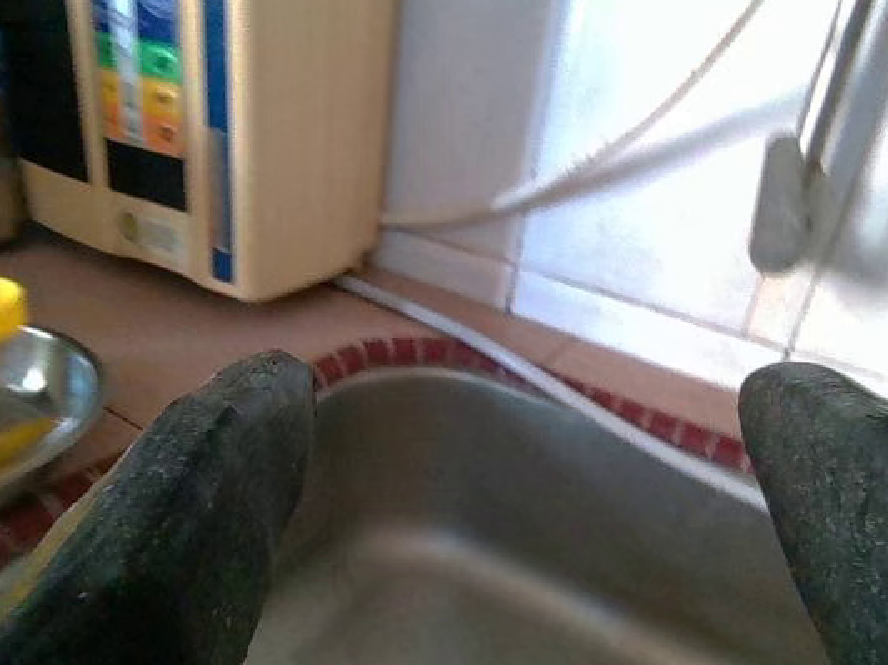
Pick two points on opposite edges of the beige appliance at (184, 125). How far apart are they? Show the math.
Physical size ≈ 24.2 cm
Opposite edges: (14, 125), (385, 125)
Apparent size = 385 - 14 = 371 px
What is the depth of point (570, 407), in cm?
38.2
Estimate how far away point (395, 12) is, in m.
0.454
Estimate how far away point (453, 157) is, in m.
0.471
